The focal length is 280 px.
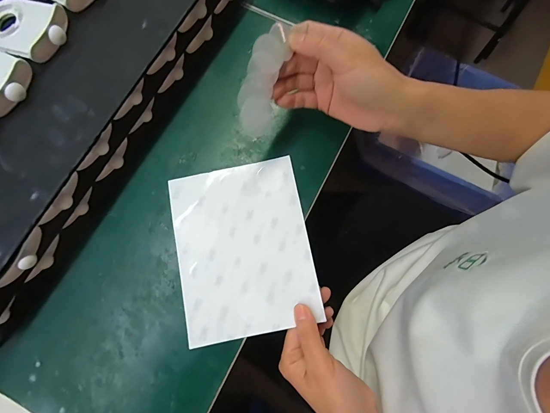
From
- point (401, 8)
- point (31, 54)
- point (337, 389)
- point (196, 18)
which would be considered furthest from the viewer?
point (401, 8)

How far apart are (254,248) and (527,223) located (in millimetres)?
245

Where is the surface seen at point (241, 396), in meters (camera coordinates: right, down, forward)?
(-0.133, 0.757, 1.127)

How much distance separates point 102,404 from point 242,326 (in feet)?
0.500

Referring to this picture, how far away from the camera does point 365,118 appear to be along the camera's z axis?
0.874 ft

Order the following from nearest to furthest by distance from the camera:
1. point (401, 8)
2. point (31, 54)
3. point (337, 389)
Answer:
point (337, 389) → point (31, 54) → point (401, 8)

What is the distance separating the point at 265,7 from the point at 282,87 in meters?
0.169

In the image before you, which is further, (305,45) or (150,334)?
(150,334)

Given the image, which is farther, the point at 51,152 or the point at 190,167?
the point at 190,167

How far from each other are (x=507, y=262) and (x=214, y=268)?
25.7cm

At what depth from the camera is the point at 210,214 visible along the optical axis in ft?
0.993

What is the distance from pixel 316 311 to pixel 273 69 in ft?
0.750

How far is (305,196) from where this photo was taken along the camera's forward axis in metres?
0.305

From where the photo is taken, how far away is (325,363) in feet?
0.803

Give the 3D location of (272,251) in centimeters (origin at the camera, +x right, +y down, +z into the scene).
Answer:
(-0.2, 4.6, 29.3)

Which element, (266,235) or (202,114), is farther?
(202,114)

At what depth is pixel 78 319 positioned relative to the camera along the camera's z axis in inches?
11.43

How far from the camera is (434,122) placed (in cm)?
26.1

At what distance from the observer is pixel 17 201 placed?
0.818ft

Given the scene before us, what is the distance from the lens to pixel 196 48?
1.097ft

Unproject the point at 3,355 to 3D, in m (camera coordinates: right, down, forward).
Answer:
(-0.276, 0.151, 0.287)

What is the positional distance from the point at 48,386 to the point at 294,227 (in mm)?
288

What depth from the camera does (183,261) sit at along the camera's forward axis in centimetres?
29.5
